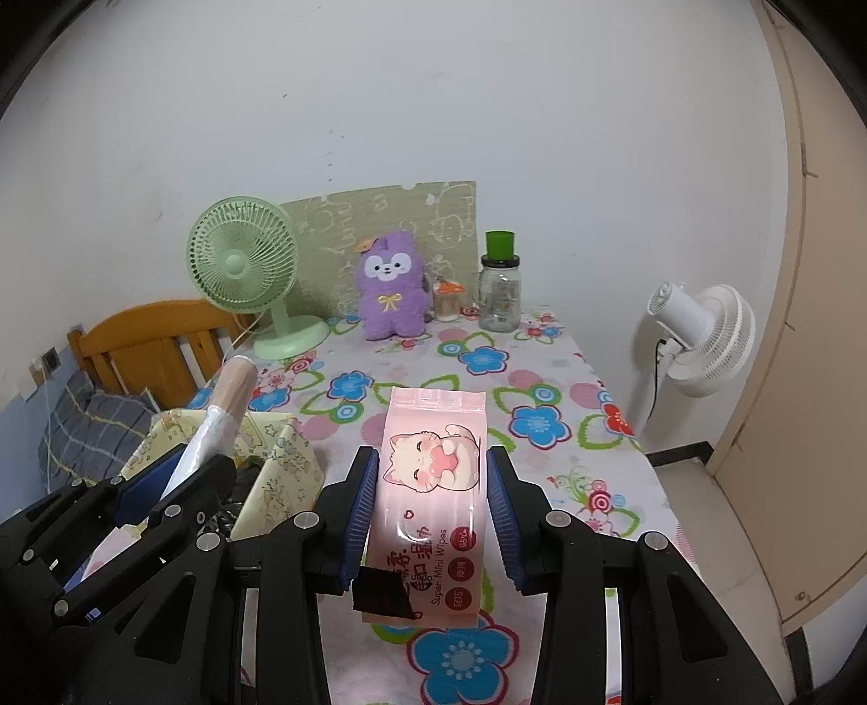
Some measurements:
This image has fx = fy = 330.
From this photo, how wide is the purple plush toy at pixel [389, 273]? 12.5 centimeters
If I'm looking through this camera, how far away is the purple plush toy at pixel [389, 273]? 61.1 centimeters
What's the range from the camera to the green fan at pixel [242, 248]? 45.4 centimeters
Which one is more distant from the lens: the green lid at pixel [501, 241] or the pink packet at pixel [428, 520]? The green lid
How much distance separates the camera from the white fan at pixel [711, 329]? 54.7 centimeters
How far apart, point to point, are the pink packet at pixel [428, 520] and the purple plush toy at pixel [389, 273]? 56.4 centimeters
